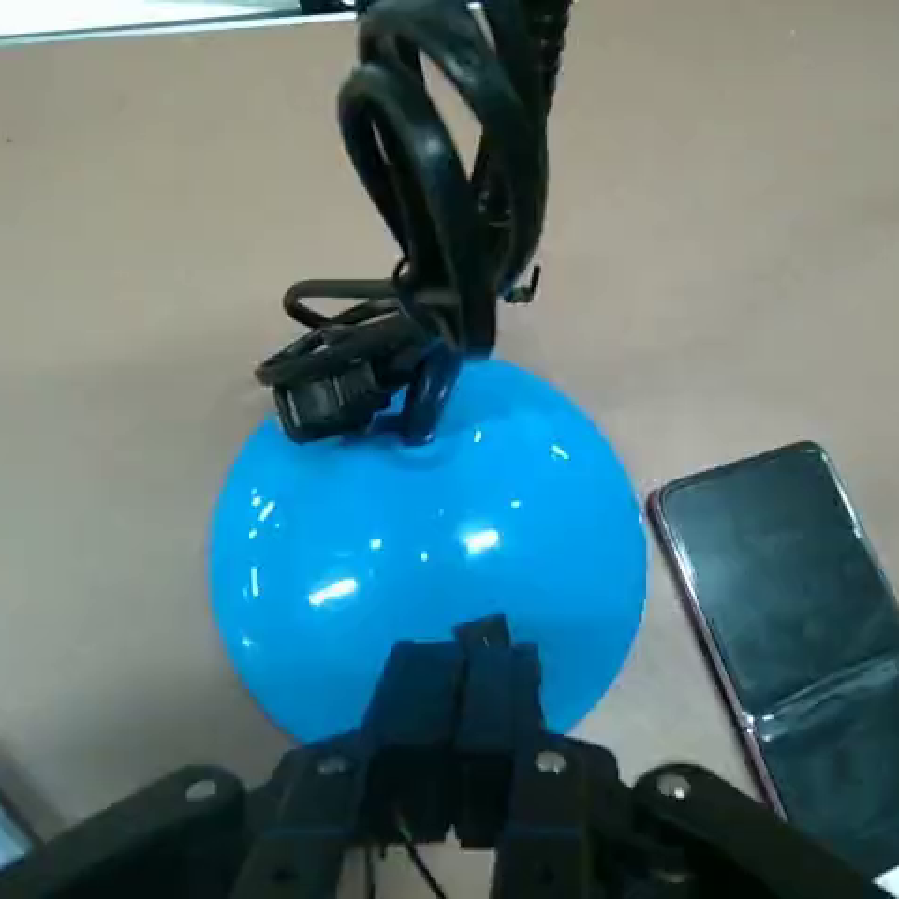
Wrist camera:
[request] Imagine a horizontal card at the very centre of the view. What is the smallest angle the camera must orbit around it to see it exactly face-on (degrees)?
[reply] about 20°
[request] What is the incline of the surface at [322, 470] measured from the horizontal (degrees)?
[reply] about 15°
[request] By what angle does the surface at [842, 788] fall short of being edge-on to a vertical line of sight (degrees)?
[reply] about 89°
